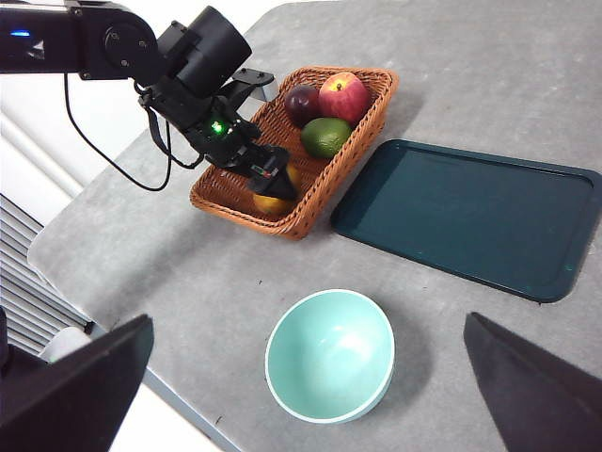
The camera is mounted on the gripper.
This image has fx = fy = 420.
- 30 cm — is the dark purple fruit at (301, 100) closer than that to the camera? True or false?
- false
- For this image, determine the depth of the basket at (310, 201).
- 48 cm
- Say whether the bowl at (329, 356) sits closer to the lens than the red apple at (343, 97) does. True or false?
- true
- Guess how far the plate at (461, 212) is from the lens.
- 47 cm
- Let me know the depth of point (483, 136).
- 53 cm
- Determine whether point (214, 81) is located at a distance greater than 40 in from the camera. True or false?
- false
